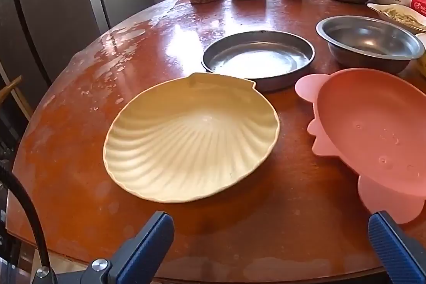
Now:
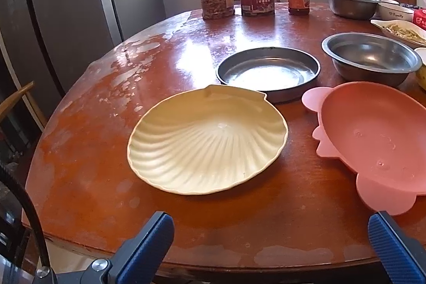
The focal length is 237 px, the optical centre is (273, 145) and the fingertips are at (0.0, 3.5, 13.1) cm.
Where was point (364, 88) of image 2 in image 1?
[363, 75]
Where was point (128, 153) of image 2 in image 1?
[104, 153]
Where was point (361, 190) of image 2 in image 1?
[363, 194]
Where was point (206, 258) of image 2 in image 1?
[190, 272]
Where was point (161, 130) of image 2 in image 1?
[140, 125]
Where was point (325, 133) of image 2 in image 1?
[321, 127]
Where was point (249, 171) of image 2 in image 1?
[237, 172]
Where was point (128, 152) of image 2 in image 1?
[104, 152]
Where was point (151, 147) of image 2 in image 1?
[130, 145]
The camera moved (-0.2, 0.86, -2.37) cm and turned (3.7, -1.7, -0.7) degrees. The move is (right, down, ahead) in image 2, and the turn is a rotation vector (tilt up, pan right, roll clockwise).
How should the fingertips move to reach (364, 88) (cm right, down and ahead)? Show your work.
Match in image 1: (363, 75)
Lens distortion: too large to triangulate
Depth ≈ 25.0 cm
Right of the camera ≈ 10.4 cm
Down from the camera ≈ -6.5 cm
Offset = (right, down, depth) - fingertips = (10.4, -6.5, 25.0) - (0.0, 3.5, 13.1) = (10.4, -10.0, 11.9) cm
Between the fingers? no
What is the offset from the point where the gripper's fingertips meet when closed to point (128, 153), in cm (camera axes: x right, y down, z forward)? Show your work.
Match in image 1: (104, 153)
Lens distortion: too large to triangulate
Depth ≈ 18.3 cm
Right of the camera ≈ -12.9 cm
Down from the camera ≈ 0.7 cm
Offset = (right, down, depth) - fingertips = (-12.9, 0.7, 18.3) - (0.0, 3.5, 13.1) = (-12.9, -2.8, 5.2) cm
Between the fingers? no
